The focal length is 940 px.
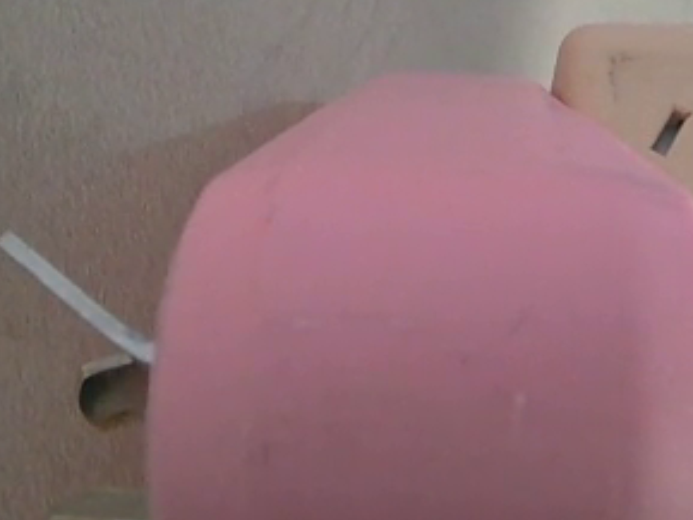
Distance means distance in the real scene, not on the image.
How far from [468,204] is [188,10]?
0.320 feet

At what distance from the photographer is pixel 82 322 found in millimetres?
129

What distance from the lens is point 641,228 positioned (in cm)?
6.2

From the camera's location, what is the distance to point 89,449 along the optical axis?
128mm

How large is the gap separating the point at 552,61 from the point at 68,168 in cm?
15.4

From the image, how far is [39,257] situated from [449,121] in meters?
0.064

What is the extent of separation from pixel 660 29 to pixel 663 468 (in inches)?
3.64

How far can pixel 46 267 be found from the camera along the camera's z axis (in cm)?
12.4

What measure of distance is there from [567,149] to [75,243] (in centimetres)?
7.7

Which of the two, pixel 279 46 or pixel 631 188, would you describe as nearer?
pixel 631 188

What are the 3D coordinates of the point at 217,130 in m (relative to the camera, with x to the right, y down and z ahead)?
(-0.020, -0.021, 0.151)

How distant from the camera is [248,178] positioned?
6.7 centimetres

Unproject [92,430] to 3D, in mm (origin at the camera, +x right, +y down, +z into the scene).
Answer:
(-33, 22, 129)

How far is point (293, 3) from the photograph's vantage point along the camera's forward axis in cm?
16.8

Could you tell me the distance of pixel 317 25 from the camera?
0.172 m

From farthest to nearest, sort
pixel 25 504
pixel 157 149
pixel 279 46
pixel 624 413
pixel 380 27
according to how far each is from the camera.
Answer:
pixel 380 27 > pixel 279 46 > pixel 157 149 > pixel 25 504 > pixel 624 413

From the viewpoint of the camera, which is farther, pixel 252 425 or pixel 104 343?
pixel 104 343

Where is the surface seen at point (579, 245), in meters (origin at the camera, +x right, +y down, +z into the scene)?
(0.016, -0.001, 0.062)

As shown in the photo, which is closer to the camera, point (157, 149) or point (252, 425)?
point (252, 425)

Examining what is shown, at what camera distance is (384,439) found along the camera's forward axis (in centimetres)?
6.0

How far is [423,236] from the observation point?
6.3 centimetres

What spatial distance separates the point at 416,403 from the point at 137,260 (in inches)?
3.33

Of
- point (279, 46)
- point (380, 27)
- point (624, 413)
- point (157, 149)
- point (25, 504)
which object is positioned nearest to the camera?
point (624, 413)
